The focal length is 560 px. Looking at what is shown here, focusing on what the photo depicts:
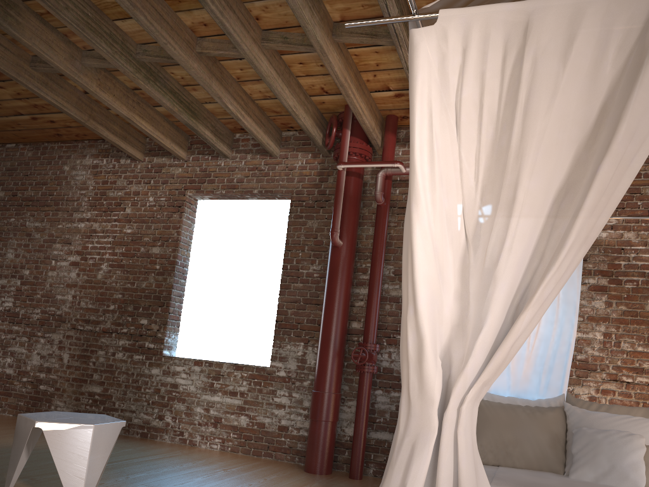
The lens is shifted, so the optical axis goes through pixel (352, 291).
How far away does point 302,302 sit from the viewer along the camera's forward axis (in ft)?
18.4

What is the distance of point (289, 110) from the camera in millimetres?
4915

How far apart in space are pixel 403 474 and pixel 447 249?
0.65 m

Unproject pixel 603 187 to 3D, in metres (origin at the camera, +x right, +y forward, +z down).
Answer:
(0.67, 1.50, -0.28)

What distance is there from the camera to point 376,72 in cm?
468

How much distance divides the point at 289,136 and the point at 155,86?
1486 mm

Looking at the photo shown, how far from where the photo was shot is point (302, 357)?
217 inches

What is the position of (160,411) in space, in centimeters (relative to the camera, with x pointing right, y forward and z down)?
(-202, 591, 126)

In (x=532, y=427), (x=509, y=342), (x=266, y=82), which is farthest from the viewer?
(x=266, y=82)

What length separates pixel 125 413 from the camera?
604 cm

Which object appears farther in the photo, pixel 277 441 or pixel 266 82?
pixel 277 441

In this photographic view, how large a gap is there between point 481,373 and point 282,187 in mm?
4666

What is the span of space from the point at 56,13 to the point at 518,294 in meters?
4.01

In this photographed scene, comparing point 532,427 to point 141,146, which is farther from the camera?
point 141,146

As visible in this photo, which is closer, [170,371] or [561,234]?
[561,234]

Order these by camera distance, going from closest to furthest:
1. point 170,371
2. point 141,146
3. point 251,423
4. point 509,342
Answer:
point 509,342 → point 251,423 → point 170,371 → point 141,146

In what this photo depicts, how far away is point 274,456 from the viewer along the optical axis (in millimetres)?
5428

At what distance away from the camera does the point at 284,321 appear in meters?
5.62

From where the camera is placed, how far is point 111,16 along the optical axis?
4358 mm

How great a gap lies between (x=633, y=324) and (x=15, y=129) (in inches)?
281

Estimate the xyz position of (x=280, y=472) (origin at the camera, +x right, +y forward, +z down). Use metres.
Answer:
(-0.62, 4.89, 1.58)

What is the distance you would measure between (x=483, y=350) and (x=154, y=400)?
516 cm

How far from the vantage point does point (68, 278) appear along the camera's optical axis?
21.6 feet
